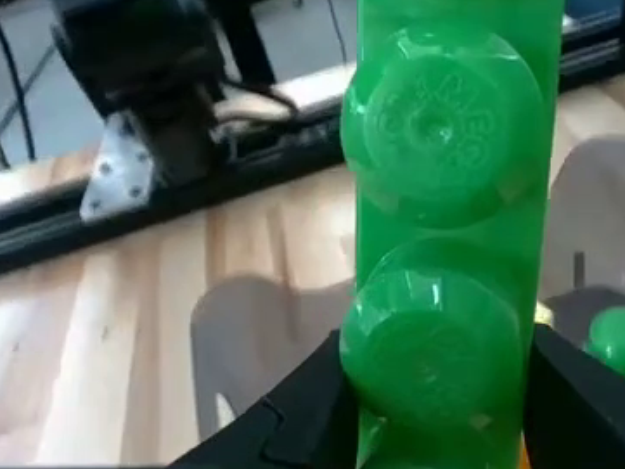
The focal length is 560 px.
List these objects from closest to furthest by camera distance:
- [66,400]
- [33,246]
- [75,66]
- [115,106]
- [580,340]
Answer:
[580,340] < [66,400] < [75,66] < [115,106] < [33,246]

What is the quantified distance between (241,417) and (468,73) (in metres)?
0.053

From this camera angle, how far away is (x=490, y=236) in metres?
0.082

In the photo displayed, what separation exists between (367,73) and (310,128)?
1.142 ft

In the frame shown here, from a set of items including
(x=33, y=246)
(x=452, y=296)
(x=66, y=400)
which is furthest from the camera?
(x=33, y=246)

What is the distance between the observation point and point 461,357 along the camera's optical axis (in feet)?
0.248

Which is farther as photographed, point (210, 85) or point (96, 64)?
point (210, 85)

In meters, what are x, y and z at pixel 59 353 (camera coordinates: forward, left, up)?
(0.346, 0.145, -0.070)

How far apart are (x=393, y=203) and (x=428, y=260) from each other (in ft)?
0.036

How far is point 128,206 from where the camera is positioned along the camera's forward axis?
41.6cm

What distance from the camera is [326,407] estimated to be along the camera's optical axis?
0.237 ft

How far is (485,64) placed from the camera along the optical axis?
73mm

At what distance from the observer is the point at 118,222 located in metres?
0.419

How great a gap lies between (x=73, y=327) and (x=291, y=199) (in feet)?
0.522

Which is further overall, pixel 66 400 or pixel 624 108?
pixel 624 108

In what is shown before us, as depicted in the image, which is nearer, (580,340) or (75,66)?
(580,340)

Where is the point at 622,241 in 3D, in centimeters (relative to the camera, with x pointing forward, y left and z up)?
(23.7, -14.0, -0.3)

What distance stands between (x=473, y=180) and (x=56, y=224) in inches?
16.27

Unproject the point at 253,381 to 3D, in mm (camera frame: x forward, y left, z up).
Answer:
(210, 21, -54)

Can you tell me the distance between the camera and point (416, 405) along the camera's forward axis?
0.078 metres

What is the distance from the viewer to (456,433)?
81mm

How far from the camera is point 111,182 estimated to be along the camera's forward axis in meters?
0.444

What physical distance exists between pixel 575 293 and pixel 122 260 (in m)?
0.295
